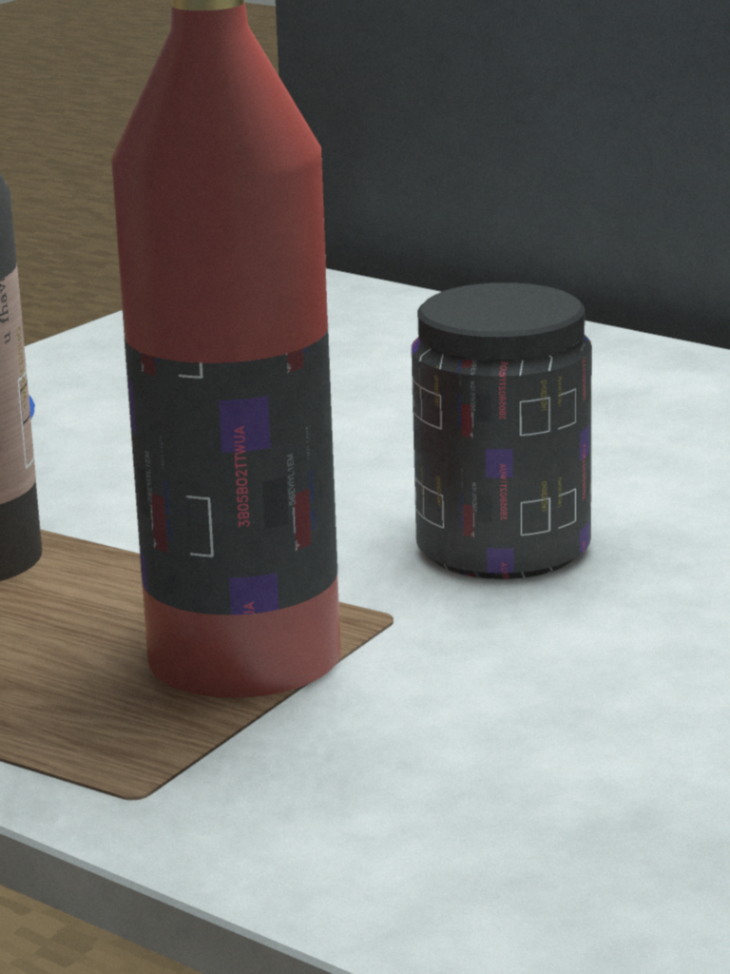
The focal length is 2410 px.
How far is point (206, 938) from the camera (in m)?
0.897
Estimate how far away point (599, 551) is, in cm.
119.4
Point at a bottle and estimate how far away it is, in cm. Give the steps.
Pixel: (227, 365)
Endpoints: (124, 352), (328, 344)
Apparent size = √((328 − 124)² + (352 − 344)²) = 204 px
Real size ≈ 8.6 cm
Distance = focal length × real size / apparent size = 2410 × 8.6 / 204 = 101.6 cm
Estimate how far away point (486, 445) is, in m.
1.135
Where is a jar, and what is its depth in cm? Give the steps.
Pixel: (502, 430)
Endpoints: (501, 282), (501, 578)
Apparent size = 578 − 282 = 296 px
Real size ≈ 14.6 cm
Distance = focal length × real size / apparent size = 2410 × 14.6 / 296 = 118.9 cm
